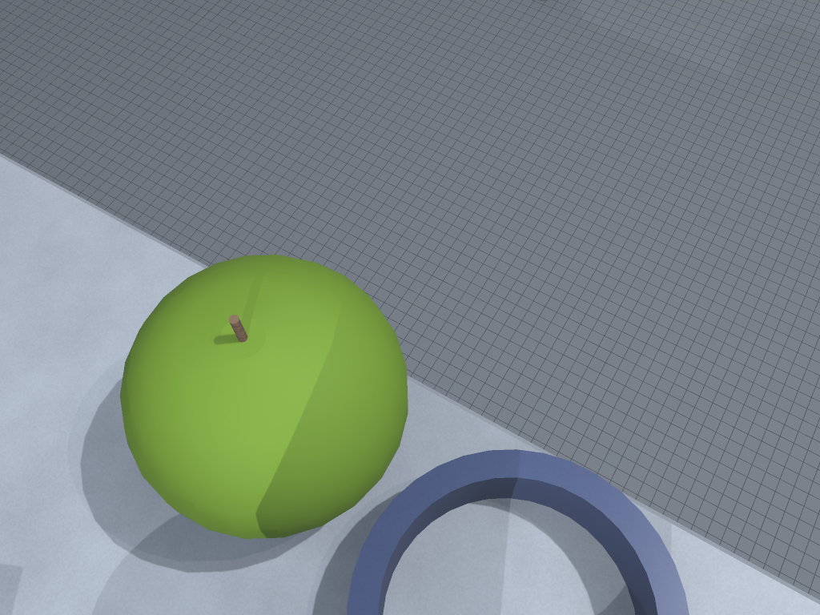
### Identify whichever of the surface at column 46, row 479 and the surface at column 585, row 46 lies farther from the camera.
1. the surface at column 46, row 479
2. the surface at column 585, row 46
2

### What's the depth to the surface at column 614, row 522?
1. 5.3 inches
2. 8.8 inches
2

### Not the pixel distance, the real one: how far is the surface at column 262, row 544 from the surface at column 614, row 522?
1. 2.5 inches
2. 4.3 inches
2

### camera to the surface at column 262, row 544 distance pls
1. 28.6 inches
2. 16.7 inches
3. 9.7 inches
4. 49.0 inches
3

